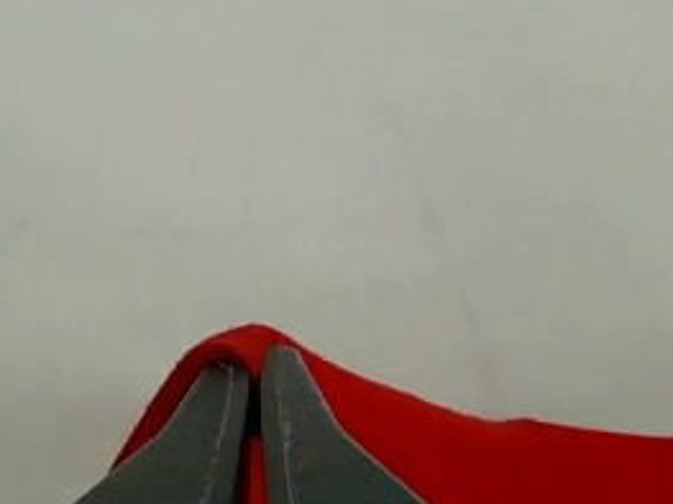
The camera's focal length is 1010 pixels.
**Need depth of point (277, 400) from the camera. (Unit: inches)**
4.7 inches

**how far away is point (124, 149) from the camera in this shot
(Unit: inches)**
23.2 inches

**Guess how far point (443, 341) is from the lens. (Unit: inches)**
22.9 inches

